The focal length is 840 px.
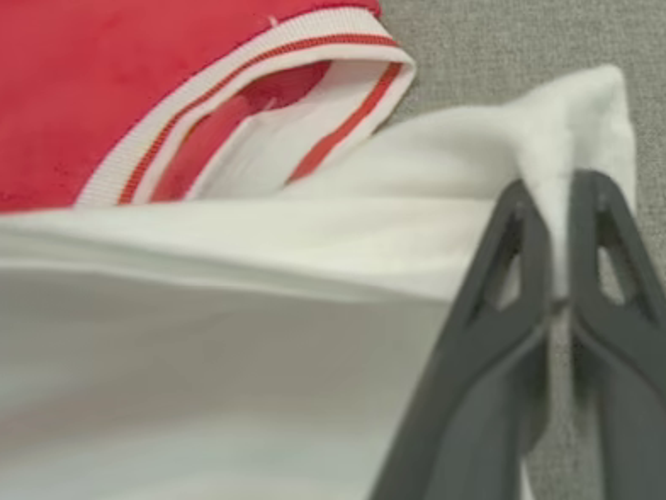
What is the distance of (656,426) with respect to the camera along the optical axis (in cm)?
6.6

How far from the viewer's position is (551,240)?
92 mm

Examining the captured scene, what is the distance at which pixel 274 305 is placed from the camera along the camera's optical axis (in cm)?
12.2

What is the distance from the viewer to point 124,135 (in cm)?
20.4

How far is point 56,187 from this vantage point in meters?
0.20

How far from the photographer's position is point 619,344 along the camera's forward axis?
73mm

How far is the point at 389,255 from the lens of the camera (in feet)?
0.38

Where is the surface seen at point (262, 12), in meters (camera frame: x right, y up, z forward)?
(-0.018, 0.061, 0.220)

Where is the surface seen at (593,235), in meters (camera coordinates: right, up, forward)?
(0.029, 0.001, 0.090)

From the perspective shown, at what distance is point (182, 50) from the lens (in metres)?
0.22

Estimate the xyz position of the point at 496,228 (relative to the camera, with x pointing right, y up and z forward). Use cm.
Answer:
(1.8, 0.2, 9.1)

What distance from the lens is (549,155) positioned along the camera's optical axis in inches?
4.08
